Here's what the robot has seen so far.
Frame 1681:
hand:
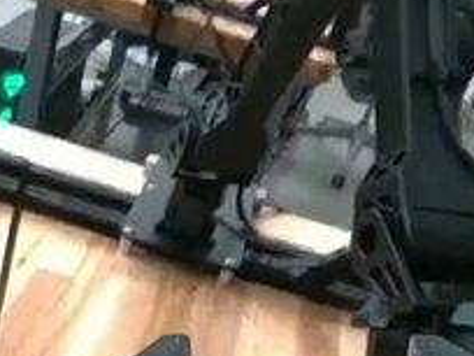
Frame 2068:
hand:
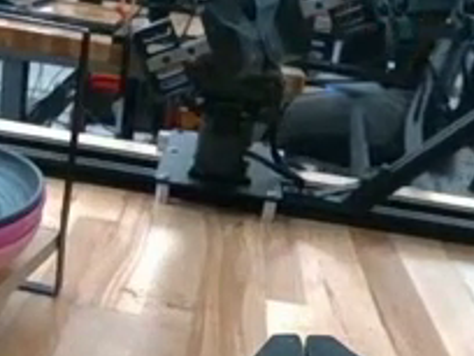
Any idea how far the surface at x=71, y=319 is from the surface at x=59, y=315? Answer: 0.9 cm
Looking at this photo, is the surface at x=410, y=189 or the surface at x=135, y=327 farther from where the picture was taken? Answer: the surface at x=410, y=189
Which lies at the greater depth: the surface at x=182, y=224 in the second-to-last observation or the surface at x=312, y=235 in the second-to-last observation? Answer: the surface at x=312, y=235 in the second-to-last observation
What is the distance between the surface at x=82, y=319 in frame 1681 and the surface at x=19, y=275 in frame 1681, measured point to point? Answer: 7.9 cm
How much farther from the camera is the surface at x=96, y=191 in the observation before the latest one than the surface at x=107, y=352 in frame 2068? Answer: 38.4 cm
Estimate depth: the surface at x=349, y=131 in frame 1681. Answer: 355.4 cm
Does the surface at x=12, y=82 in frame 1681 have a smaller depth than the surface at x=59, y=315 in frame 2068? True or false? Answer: false
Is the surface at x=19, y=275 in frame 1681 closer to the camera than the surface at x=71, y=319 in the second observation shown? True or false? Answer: false
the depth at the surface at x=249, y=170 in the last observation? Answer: 79.0 cm
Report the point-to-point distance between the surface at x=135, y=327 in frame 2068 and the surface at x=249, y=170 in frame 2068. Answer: 31.9 cm
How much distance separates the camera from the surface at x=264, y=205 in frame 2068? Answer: 76.4 cm
